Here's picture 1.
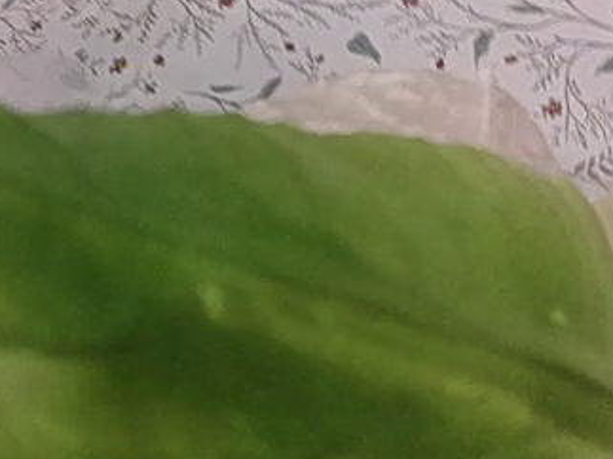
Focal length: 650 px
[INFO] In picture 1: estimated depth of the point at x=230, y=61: 48.4 cm
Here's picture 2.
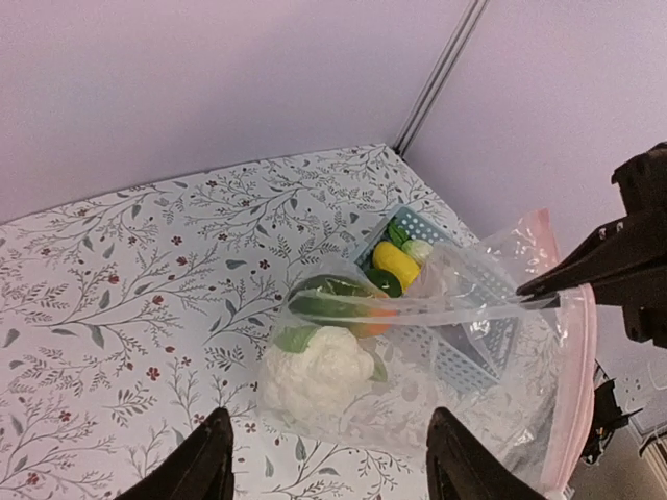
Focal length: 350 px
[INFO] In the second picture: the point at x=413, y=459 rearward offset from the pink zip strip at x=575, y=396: 29.3 cm
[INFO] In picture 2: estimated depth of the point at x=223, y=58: 47.6 cm
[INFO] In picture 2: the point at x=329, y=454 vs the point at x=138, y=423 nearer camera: The point at x=138, y=423
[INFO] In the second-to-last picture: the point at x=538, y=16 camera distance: 43.2 cm
